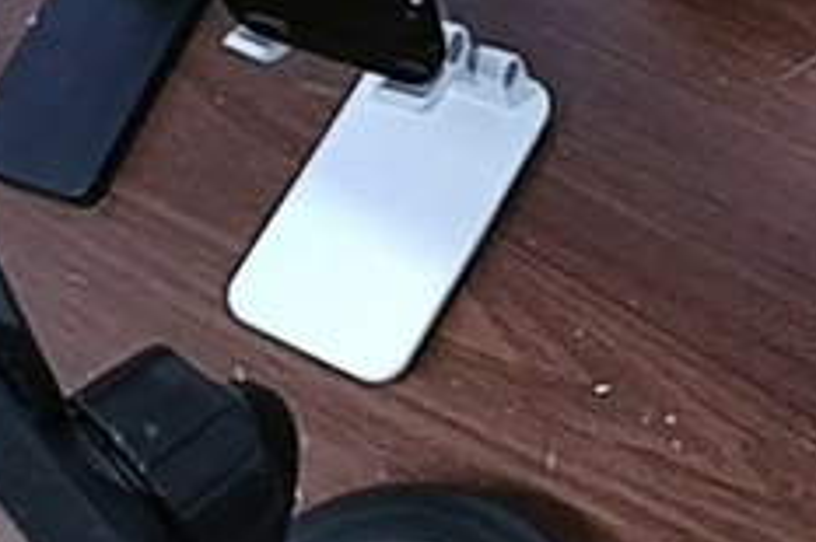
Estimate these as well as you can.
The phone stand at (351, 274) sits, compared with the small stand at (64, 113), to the right in the photo.
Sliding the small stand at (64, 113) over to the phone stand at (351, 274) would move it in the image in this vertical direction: down.
